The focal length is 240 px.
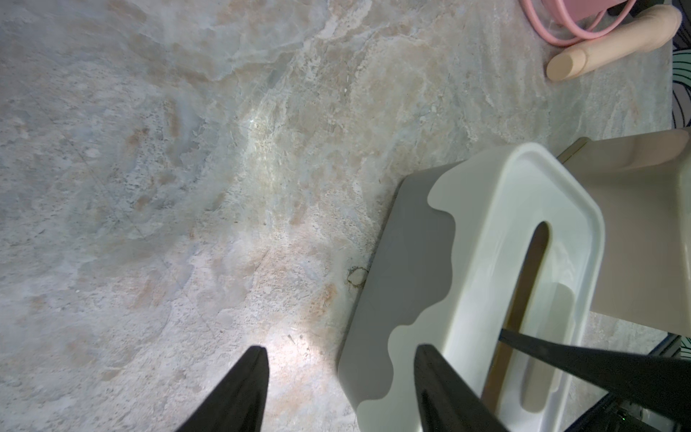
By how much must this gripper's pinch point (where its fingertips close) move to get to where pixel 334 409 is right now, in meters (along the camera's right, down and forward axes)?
(-0.005, 0.089, 0.095)

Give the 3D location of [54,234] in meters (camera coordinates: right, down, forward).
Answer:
(-0.145, 0.006, 0.122)

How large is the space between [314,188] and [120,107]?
0.377 ft

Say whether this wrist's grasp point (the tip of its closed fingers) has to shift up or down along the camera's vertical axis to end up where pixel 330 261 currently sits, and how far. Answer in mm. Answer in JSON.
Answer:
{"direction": "up", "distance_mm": 21}

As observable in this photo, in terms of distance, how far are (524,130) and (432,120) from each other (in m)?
0.13

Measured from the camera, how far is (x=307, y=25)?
166mm

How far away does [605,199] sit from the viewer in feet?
0.78

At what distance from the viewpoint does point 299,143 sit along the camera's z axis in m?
0.17

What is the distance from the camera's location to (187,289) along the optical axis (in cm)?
14.7

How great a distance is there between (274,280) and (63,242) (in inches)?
4.32

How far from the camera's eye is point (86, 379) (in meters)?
0.13

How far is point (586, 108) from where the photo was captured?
0.31 metres

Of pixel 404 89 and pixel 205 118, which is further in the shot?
pixel 404 89

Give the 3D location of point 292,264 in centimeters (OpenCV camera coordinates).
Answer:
(-3.4, 2.9, 17.1)

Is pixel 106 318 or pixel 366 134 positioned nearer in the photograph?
pixel 106 318

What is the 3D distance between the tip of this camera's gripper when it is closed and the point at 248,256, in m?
0.09

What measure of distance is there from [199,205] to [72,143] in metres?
0.06

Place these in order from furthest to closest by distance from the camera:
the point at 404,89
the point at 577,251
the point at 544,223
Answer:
the point at 404,89 > the point at 577,251 > the point at 544,223

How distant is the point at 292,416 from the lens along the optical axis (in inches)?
6.97

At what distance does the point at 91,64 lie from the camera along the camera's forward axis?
0.12m

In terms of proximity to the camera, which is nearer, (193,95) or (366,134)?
(193,95)

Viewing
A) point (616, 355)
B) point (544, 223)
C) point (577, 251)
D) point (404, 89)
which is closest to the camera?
point (616, 355)

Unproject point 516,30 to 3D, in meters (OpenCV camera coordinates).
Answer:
(0.182, -0.184, 0.250)

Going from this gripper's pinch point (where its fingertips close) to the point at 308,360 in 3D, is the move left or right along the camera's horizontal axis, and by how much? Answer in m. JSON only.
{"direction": "left", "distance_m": 0.024}

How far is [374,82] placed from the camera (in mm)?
189

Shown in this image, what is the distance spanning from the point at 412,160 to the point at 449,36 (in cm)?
11.2

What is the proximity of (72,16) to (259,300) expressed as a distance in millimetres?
172
